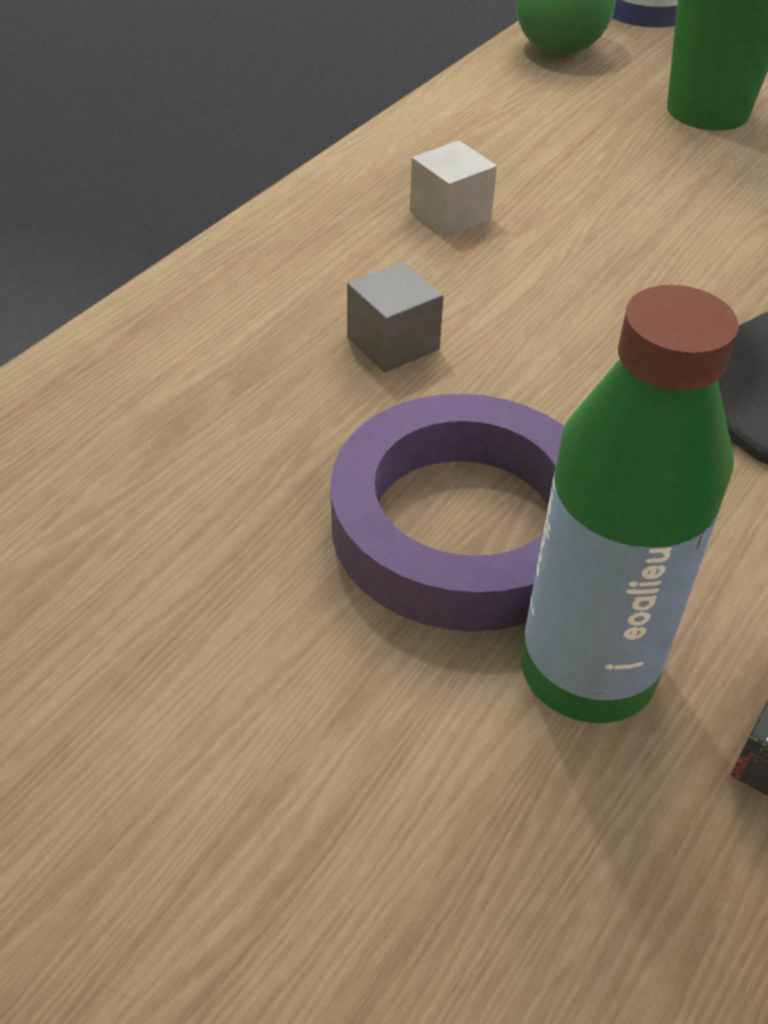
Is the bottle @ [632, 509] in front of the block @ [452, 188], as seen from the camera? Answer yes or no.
Yes.
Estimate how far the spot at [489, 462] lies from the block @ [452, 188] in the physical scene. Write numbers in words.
Eighteen centimetres.
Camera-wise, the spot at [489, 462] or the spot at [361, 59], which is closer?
The spot at [489, 462].
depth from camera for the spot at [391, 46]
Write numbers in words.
Two hundred thirty-four centimetres.
